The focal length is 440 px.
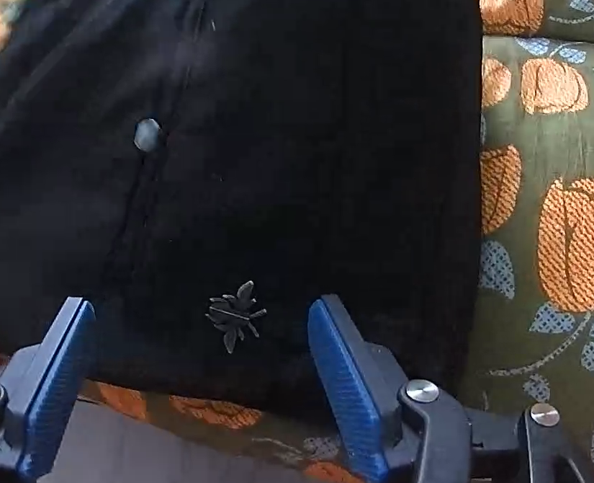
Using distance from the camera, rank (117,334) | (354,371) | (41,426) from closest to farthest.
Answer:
(41,426) → (354,371) → (117,334)

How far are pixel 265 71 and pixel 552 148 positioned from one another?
114 mm

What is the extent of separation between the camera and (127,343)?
15.7 cm

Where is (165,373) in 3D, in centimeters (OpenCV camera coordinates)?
(-4.6, 4.9, 15.2)

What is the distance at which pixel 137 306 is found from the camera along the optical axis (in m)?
0.16

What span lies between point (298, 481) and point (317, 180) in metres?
0.56

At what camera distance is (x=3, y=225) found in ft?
0.61

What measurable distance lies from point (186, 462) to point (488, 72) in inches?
25.60

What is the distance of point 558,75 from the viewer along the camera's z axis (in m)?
0.16

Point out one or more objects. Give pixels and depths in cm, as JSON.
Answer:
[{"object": "silver insect emblem", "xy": [234, 317], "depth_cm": 14.8}]

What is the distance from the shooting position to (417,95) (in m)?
0.13

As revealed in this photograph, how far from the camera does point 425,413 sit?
76mm

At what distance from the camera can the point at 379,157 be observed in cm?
13.4

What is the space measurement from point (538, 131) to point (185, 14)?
0.15 metres

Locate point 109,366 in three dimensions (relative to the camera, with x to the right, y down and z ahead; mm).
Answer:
(-70, 50, 155)

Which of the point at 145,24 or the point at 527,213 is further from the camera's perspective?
the point at 145,24

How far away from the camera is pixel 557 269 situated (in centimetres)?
13.2

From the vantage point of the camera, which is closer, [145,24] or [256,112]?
[256,112]
